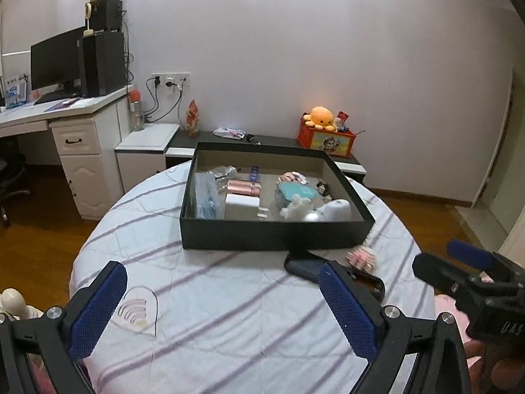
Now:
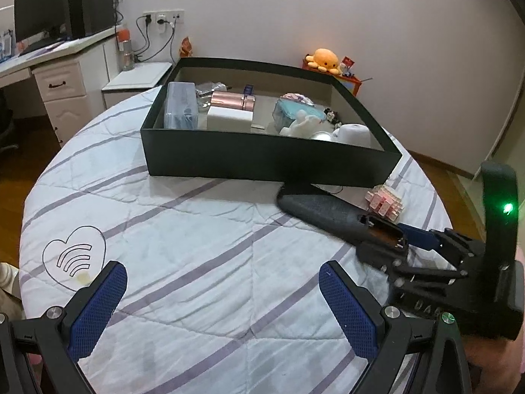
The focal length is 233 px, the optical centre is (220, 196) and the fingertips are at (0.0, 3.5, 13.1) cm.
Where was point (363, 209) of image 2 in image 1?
[345, 266]
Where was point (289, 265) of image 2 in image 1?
[287, 310]
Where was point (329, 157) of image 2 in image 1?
[318, 231]
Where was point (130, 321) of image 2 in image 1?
[180, 351]
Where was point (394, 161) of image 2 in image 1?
[368, 227]
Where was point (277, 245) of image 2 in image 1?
[279, 298]
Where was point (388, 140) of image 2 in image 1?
[365, 209]
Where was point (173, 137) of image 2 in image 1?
[202, 224]
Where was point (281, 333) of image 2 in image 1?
[282, 354]
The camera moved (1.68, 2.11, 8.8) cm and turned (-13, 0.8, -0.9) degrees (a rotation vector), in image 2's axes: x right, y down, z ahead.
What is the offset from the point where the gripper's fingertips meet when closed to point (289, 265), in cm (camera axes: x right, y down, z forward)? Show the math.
Match in image 1: (287, 310)
Lens distortion: too large to triangulate
Depth by eye ≈ 17.4 cm
Right of the camera ≈ 5.5 cm
Down from the camera ≈ 5.5 cm
Offset = (right, down, depth) - fingertips = (5.5, 5.5, 17.4) - (0.0, 3.5, 13.1) = (5.5, 2.0, 4.3) cm
Between the fingers? no
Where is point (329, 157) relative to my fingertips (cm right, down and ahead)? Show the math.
Match in image 1: (318, 231)
Lens distortion: too large to triangulate
Depth by eye ≈ 20.8 cm
Right of the camera ≈ 10.7 cm
Down from the camera ≈ -3.8 cm
Offset = (right, down, depth) - fingertips = (10.7, -3.8, 20.8) - (0.0, 3.5, 13.1) = (10.7, -7.3, 7.7) cm
Between the fingers? no
